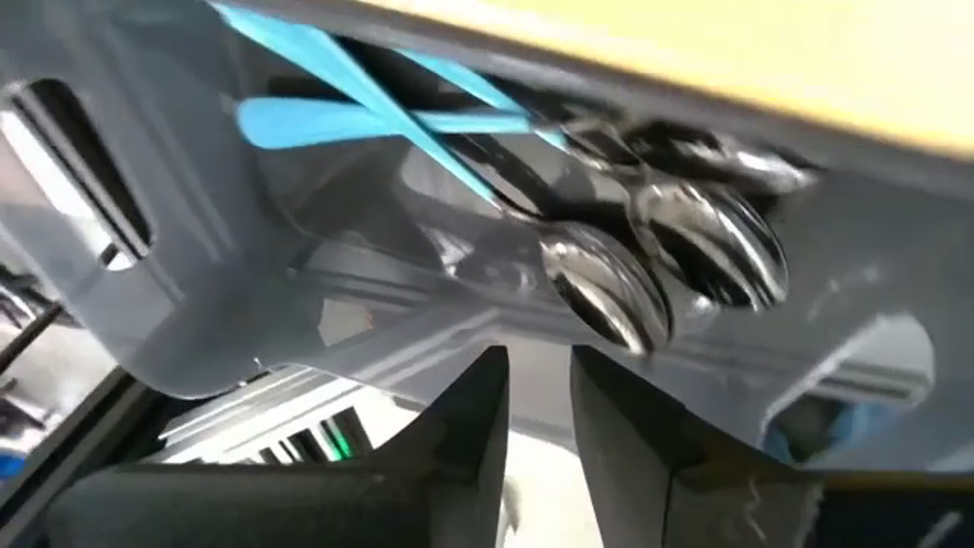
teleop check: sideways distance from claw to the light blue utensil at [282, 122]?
84 millimetres left to line up with the light blue utensil at [282, 122].
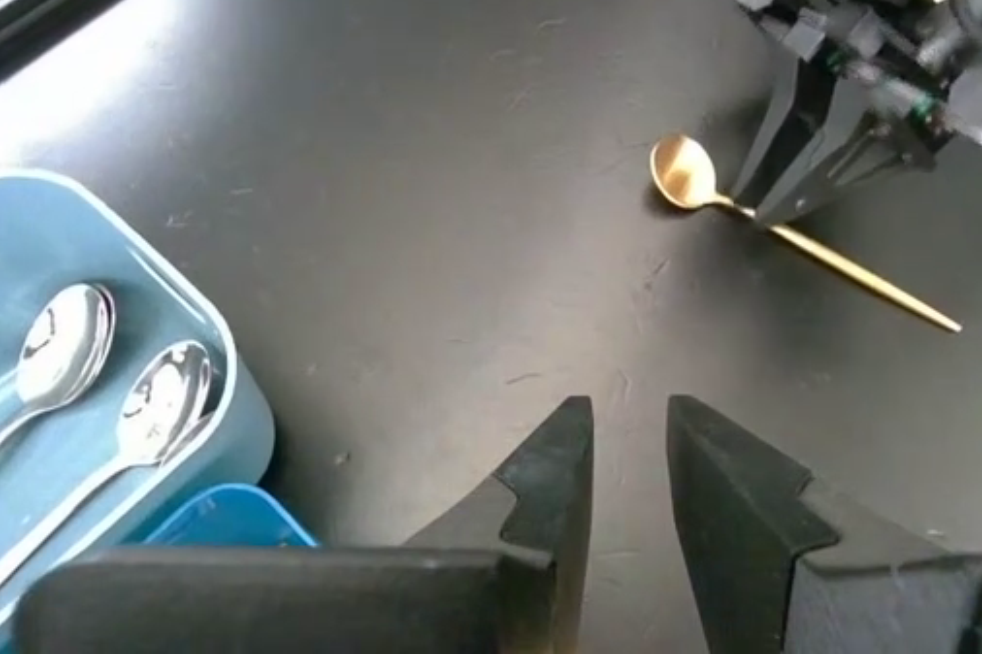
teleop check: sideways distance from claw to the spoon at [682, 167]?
51 millimetres right to line up with the spoon at [682, 167].
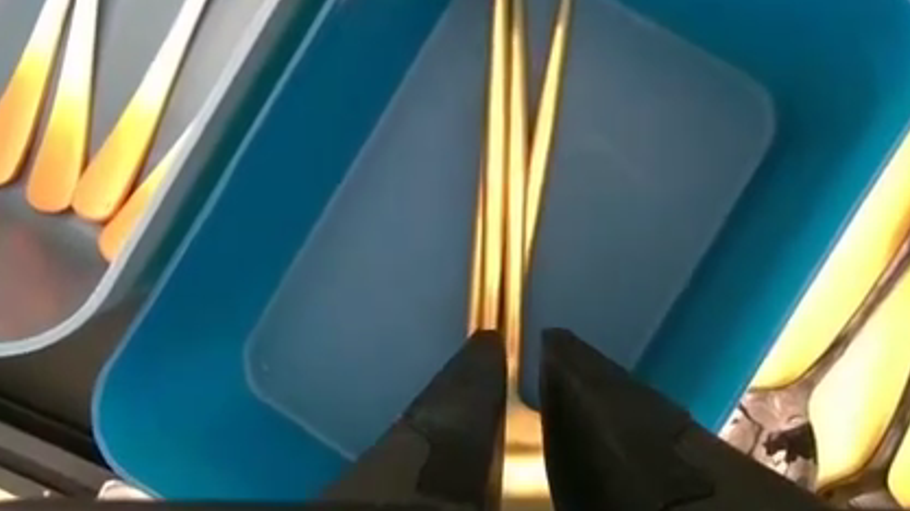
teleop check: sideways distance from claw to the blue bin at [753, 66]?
81 millimetres right to line up with the blue bin at [753, 66].
